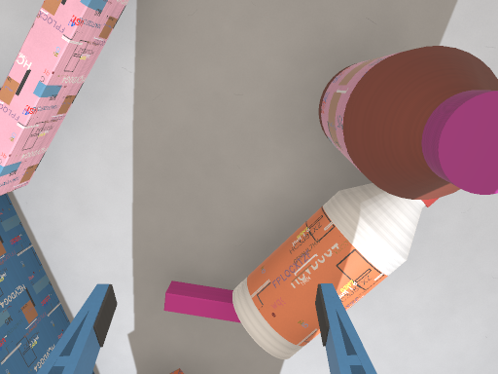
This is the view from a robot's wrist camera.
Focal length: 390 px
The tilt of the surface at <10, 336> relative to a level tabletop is 90°.
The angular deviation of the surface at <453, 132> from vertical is 90°.
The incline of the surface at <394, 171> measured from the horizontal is 60°.
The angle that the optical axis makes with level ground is 75°.
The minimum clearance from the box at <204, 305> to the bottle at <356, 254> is 7 millimeters.
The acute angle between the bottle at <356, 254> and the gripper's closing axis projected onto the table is 47°.
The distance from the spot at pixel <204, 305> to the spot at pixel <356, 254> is 123 millimeters.
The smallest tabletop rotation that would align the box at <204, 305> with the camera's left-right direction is 8°.
